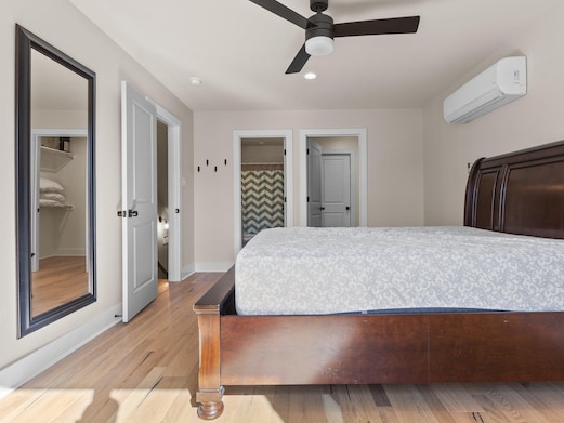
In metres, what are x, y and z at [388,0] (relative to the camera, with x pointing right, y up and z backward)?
(0.71, 1.40, -2.20)

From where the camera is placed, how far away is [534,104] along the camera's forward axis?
243cm

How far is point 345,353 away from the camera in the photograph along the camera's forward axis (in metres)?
1.45

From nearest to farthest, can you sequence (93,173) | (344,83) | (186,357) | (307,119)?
1. (186,357)
2. (93,173)
3. (344,83)
4. (307,119)

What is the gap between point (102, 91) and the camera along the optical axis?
2667mm

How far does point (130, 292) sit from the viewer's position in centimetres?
282

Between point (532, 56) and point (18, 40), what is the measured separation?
11.1ft

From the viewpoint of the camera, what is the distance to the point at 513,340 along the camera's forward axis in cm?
142

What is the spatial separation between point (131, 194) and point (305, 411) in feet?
7.34

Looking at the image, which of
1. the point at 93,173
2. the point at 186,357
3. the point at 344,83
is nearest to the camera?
the point at 186,357

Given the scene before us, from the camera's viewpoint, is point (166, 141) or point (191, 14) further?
point (166, 141)

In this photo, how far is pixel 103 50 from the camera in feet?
8.77

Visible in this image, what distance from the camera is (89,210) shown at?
250 centimetres

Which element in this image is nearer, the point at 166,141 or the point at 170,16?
the point at 170,16

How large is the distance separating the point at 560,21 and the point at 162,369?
3383 millimetres

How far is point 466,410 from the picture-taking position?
1.46 metres

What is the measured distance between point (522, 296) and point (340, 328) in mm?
835

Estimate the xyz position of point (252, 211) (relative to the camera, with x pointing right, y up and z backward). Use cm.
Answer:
(-68, 0, -782)

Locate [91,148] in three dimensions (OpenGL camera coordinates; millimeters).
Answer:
(-1415, 466, -2522)

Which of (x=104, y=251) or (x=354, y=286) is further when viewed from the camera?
(x=104, y=251)

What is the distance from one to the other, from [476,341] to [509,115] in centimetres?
216

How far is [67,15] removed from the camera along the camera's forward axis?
227 centimetres

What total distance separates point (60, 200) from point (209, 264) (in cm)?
277
